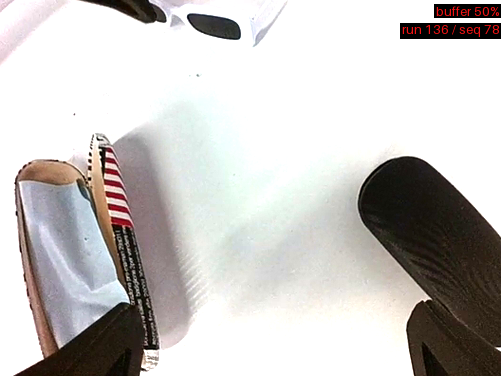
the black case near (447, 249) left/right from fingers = 10.6 cm to the right.
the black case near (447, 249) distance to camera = 18.0 cm.
